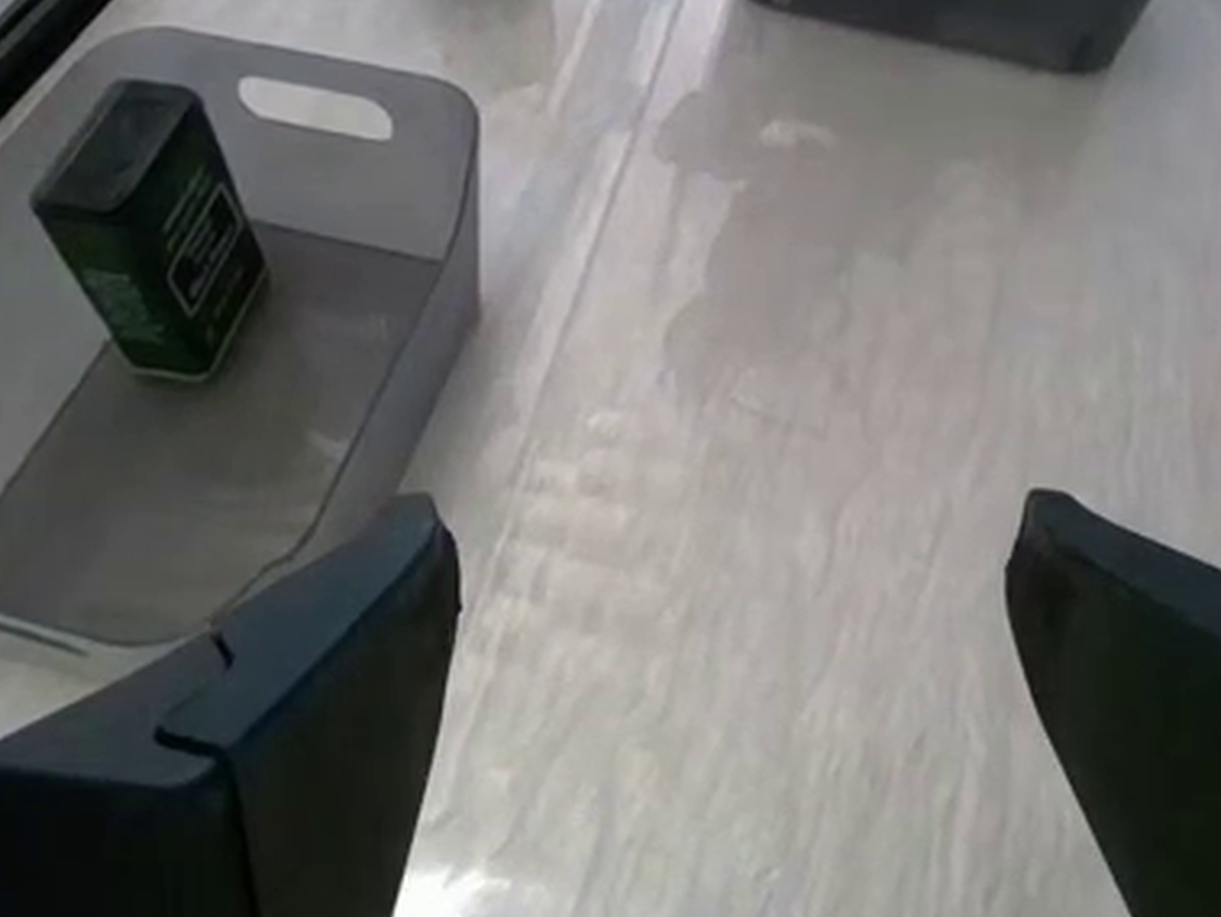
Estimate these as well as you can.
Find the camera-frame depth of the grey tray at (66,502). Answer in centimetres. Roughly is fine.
36 cm
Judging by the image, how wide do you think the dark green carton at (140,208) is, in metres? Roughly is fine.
0.06 m
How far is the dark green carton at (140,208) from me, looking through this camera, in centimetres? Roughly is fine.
33 cm
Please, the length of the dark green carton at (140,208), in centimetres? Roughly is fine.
9 cm
